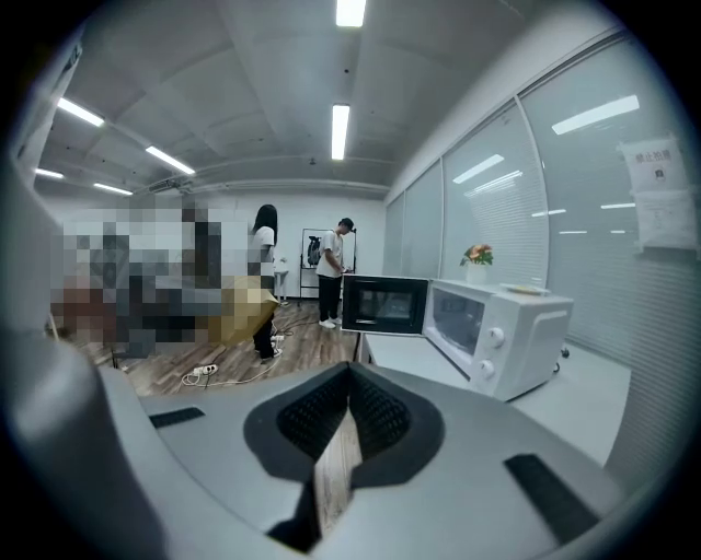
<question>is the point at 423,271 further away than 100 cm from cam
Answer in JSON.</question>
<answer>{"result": true}</answer>
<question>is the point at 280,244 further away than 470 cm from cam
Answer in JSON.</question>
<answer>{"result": false}</answer>
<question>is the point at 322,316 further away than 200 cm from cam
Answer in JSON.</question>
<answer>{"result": true}</answer>
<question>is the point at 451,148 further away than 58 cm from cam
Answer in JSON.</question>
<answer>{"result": true}</answer>
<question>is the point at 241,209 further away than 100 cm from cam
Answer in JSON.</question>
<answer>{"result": true}</answer>
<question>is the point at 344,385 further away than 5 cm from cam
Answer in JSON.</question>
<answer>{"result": true}</answer>
